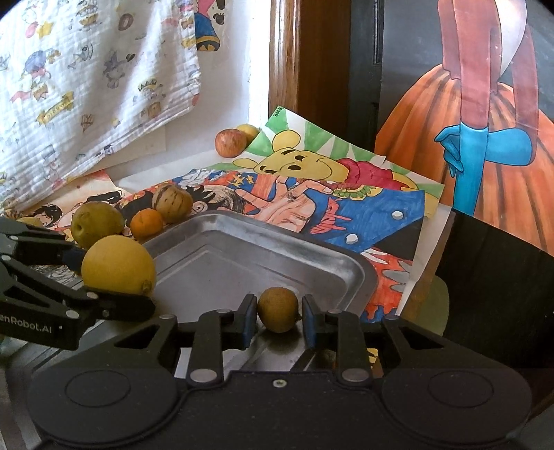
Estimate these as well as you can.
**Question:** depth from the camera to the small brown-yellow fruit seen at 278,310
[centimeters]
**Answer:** Approximately 13.3cm.

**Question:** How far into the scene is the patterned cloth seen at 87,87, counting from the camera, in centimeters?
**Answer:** Approximately 26.5cm.

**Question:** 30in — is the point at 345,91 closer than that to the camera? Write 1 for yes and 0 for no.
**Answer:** 1

